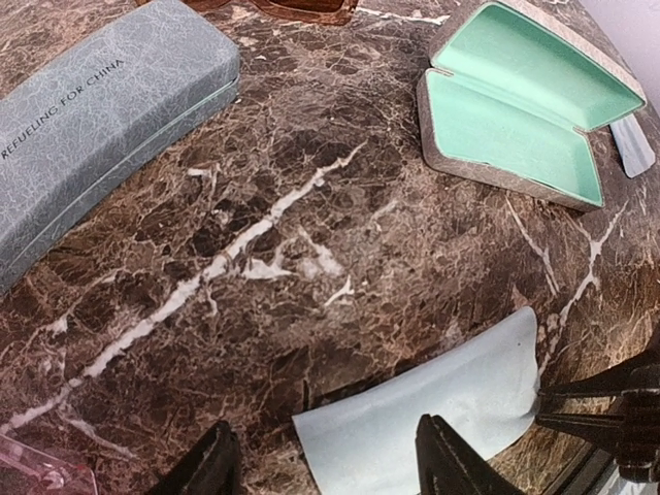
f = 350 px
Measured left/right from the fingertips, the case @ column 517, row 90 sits 128 millimetres to the right.
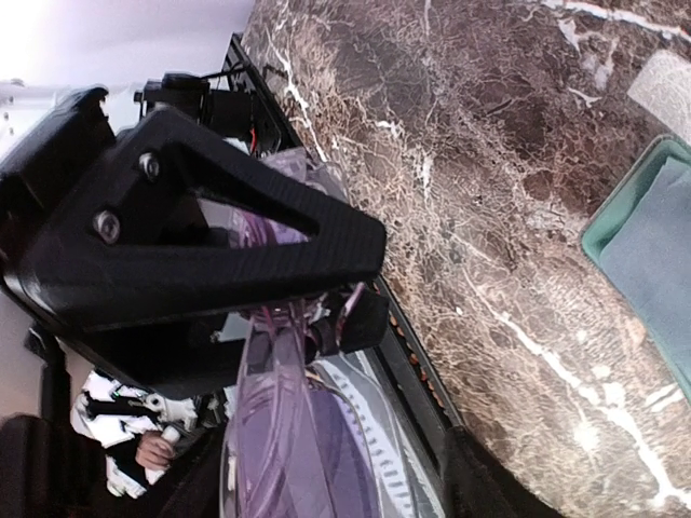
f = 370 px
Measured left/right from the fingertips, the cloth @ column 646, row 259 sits 127 millimetres to the right.
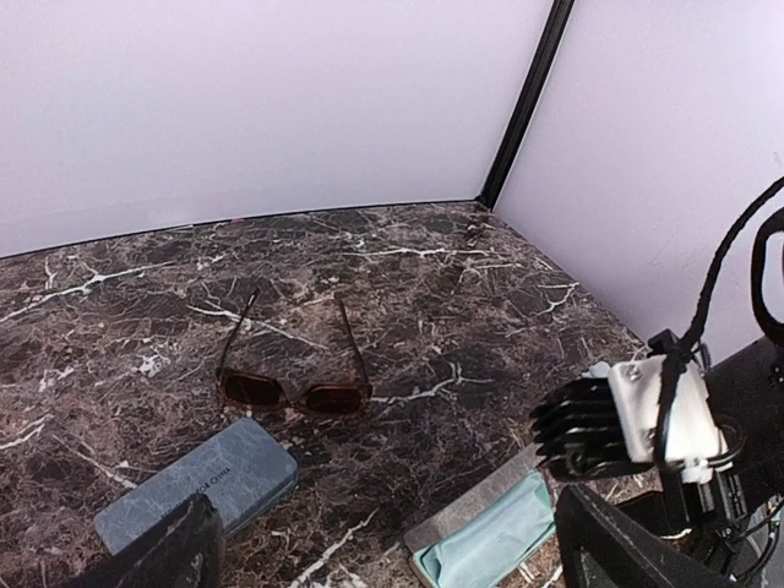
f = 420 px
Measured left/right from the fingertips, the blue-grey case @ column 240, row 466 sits 111 millimetres to the left.
